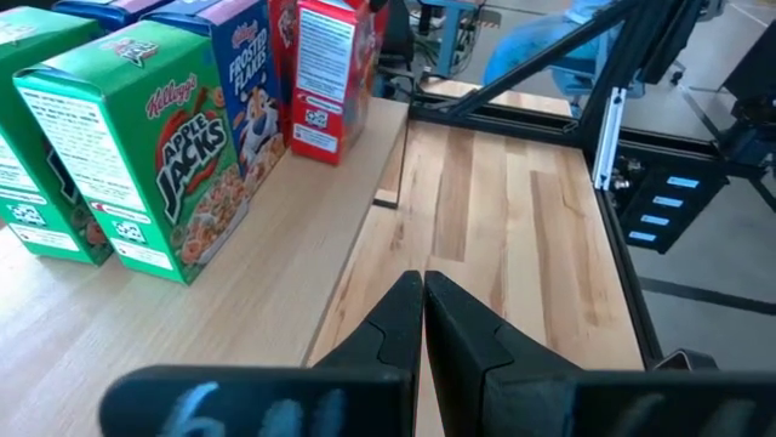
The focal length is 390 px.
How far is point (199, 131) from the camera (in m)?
0.207
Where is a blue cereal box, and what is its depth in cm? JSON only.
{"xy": [230, 20], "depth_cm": 21.7}
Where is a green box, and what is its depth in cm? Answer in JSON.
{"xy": [123, 97], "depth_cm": 15.8}
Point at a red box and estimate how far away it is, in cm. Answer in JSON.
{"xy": [341, 29], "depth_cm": 26.2}
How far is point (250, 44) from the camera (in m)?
0.242
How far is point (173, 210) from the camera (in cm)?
20.3
